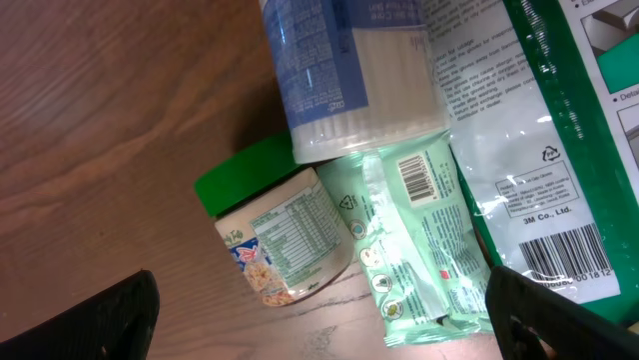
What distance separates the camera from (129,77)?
24.3 cm

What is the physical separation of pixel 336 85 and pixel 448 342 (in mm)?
195

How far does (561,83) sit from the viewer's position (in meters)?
0.157

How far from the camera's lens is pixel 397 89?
0.129 m

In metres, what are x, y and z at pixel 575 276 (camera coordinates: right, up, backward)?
(0.144, -0.054, -0.178)

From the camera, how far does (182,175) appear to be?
249 millimetres

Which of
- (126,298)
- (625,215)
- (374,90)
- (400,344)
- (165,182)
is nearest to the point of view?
(126,298)

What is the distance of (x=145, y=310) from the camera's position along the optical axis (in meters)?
0.090

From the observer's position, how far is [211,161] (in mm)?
240

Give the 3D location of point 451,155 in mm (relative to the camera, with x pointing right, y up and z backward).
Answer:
(78, 13, -186)

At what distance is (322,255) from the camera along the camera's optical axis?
168 millimetres

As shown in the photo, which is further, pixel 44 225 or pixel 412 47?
pixel 44 225

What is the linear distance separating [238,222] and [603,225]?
0.190m

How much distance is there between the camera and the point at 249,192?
164 mm

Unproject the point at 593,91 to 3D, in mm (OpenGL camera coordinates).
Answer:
(133, 42, -154)

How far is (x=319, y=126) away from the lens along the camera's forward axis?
0.137 meters

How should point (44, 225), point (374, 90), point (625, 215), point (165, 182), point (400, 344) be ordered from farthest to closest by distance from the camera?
point (44, 225), point (165, 182), point (400, 344), point (625, 215), point (374, 90)

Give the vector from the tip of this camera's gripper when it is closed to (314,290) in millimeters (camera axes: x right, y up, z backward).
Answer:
(-1, -23, -72)

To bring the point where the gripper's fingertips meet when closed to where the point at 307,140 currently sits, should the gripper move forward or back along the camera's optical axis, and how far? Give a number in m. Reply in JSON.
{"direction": "forward", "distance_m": 0.050}

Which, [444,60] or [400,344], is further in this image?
[400,344]

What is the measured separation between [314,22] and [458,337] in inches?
7.68

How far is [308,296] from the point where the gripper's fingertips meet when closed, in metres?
0.078

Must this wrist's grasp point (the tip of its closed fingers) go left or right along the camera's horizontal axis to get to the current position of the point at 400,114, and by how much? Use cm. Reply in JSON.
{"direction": "right", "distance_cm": 3.4}

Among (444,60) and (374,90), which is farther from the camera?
(444,60)

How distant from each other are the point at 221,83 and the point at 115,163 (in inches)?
4.62

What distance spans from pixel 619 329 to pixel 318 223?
4.92 inches

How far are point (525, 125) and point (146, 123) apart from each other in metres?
0.253
